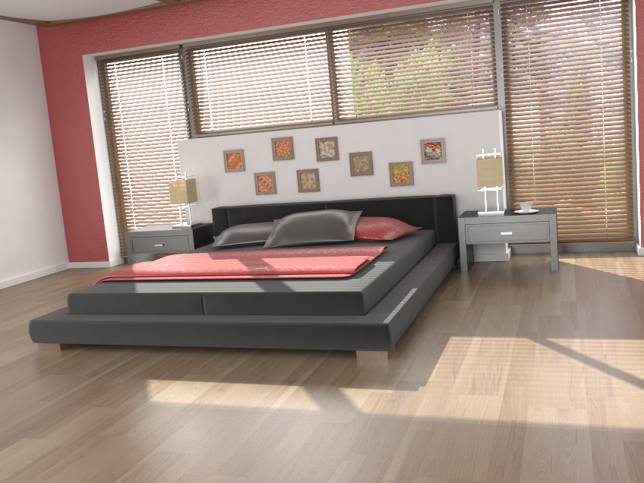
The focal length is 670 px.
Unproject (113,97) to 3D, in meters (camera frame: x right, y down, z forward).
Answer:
(-2.08, -1.43, 6.70)

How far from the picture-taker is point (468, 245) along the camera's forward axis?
16.9 ft

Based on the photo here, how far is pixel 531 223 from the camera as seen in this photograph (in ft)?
16.0

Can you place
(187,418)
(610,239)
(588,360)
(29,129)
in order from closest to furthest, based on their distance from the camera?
(187,418) → (588,360) → (610,239) → (29,129)

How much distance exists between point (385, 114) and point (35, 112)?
136 inches

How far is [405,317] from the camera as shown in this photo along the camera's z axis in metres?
3.55

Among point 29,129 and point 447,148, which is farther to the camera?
point 29,129

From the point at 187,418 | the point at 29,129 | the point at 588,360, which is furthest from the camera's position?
the point at 29,129

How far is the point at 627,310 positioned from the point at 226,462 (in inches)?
97.9

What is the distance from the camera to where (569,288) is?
4.34m

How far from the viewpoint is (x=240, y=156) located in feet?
19.8

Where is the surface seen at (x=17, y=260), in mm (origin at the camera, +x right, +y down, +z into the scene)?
(-2858, 181, 6358)

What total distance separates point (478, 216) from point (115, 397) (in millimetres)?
3011

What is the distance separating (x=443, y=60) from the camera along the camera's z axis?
18.4ft

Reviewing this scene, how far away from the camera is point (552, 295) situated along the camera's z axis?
4211mm

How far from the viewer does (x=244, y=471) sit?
230 centimetres

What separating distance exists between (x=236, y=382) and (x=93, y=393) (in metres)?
0.68

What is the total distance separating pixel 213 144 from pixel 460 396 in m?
3.99

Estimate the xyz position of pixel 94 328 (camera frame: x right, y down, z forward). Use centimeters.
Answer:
(-128, 49, 382)

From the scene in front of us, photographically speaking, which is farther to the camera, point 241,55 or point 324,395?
point 241,55

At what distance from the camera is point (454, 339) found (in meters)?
3.51

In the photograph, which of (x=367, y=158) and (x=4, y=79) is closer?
(x=367, y=158)

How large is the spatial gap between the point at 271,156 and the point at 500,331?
3005mm
